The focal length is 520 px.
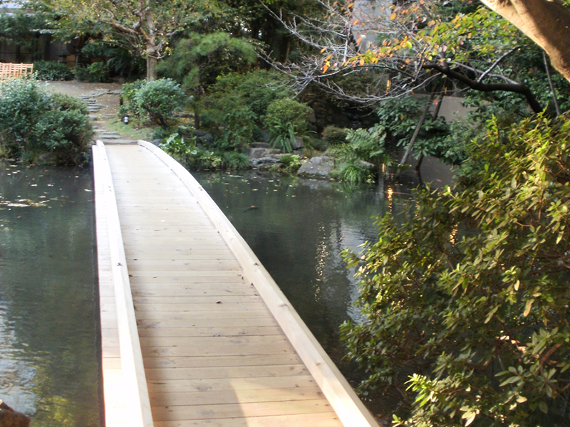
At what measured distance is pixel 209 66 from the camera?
15570 mm

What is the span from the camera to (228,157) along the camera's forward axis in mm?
13977

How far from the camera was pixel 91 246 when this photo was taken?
7.15 meters

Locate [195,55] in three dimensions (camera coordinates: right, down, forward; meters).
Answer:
(-2.57, -4.55, 15.06)

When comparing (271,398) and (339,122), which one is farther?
(339,122)

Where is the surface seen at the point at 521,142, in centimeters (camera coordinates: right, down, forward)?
(141, -42, 311)

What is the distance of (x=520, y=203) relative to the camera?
2531mm

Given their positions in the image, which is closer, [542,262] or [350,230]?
[542,262]

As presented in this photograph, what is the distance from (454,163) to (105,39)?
11.5m

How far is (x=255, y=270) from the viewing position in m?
4.69

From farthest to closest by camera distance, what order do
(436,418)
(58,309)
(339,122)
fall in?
(339,122), (58,309), (436,418)

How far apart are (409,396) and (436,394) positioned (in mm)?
1396

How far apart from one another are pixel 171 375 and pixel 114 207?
3506mm

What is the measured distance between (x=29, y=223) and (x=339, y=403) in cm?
660

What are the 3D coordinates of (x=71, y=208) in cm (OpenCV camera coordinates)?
(-365, -9, 898)

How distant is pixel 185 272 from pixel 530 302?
336cm

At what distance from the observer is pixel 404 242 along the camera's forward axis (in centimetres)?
335

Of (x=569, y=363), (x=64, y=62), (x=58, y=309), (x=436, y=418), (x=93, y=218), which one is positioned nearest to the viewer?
(x=569, y=363)

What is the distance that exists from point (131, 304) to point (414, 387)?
7.14ft

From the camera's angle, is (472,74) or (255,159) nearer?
(472,74)

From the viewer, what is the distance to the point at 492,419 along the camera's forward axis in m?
2.52

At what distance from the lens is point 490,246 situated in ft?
8.08

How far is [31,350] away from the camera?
448cm
